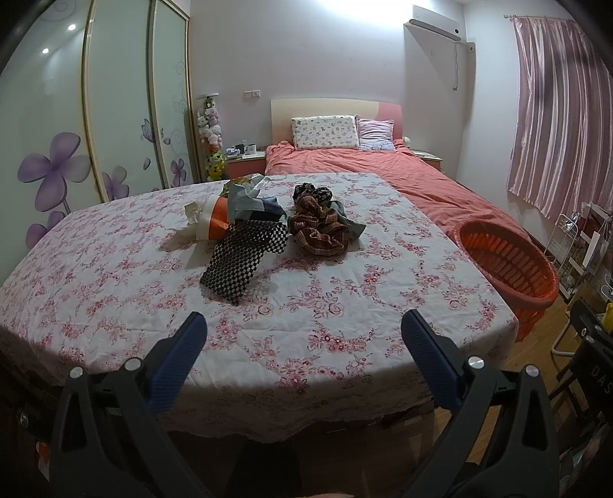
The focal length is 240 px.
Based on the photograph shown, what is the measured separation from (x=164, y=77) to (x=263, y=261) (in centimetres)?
208.7

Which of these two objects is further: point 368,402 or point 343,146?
point 343,146

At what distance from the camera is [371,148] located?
2.175 m

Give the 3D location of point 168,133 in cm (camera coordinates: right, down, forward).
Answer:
(-116.4, -98.7, 157.4)

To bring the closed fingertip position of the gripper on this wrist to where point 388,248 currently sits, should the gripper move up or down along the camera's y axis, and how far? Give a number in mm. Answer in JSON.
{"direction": "up", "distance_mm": 37}

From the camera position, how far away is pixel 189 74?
1.734 meters

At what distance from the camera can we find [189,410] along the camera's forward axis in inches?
6.79

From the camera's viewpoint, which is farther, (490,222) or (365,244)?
(490,222)

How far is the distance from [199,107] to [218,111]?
210mm

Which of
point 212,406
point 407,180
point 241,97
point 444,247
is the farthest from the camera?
point 241,97

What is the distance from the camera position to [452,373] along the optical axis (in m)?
0.062

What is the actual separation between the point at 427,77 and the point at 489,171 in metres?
1.385

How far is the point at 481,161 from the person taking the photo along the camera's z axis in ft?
7.316

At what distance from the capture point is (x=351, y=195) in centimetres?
51.2

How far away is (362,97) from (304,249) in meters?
2.544

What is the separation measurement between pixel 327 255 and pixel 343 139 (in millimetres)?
2148

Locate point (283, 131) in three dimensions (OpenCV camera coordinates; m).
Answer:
(-0.225, -1.216, 2.195)

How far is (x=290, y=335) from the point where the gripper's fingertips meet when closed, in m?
0.101

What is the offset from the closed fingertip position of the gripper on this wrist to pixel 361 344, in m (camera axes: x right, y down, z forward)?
(0.053, 0.055, 0.077)

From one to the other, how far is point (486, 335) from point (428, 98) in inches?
120.54

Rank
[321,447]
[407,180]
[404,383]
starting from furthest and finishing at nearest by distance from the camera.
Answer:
[407,180] > [321,447] > [404,383]

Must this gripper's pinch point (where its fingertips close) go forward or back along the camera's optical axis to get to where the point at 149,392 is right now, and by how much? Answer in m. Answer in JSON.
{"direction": "back", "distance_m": 0.075}

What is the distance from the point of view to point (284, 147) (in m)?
2.096

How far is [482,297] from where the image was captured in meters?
0.243

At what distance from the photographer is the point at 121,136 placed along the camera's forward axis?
3.197 ft

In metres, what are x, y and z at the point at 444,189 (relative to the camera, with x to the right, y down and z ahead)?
(0.905, -0.395, 1.309)

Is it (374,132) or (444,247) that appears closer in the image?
(444,247)
